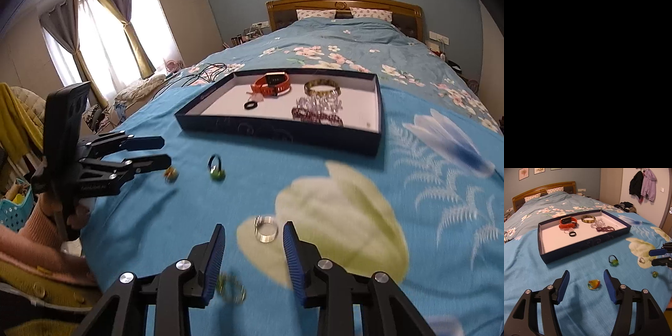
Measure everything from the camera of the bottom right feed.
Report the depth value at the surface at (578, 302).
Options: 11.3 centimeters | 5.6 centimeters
11.3 centimeters

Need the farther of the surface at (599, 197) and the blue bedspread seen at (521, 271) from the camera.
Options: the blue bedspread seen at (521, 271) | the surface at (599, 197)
the surface at (599, 197)

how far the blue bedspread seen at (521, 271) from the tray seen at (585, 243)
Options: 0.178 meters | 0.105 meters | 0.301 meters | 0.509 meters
0.178 meters

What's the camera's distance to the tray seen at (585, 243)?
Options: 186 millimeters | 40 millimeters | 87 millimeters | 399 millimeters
186 millimeters

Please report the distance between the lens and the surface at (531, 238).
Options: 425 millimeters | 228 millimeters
228 millimeters

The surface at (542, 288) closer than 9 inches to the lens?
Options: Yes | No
Yes

